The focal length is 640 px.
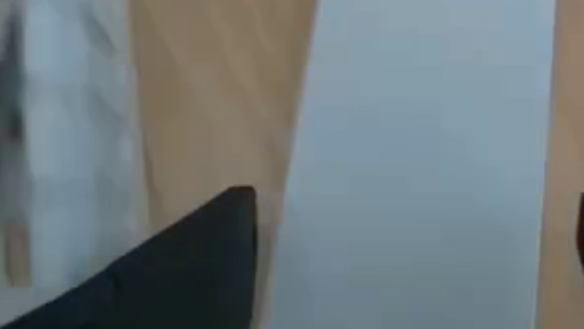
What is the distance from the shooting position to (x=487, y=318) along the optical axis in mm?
132

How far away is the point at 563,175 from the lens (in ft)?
0.46

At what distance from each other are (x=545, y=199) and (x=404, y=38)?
0.157 feet

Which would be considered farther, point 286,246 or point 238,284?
point 286,246

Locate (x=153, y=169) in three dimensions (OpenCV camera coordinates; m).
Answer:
(-0.030, 0.001, 0.143)

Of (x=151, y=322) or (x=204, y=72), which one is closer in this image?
(x=151, y=322)

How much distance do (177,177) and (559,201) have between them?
3.32 inches

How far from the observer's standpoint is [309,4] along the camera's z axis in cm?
15.1

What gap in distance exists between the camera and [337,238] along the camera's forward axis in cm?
13.6

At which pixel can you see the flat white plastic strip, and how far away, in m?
[436,66], 0.143 m

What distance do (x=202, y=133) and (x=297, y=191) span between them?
0.083 ft

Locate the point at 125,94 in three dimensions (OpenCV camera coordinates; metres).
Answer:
(-0.036, -0.015, 0.142)

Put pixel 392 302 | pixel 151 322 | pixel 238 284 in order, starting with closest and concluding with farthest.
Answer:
pixel 151 322
pixel 238 284
pixel 392 302

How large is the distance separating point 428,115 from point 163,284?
8.4 cm

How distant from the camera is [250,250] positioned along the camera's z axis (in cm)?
9.9

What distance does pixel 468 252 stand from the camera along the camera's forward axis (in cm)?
13.4

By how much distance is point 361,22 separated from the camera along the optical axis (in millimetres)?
146

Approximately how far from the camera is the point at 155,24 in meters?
0.15
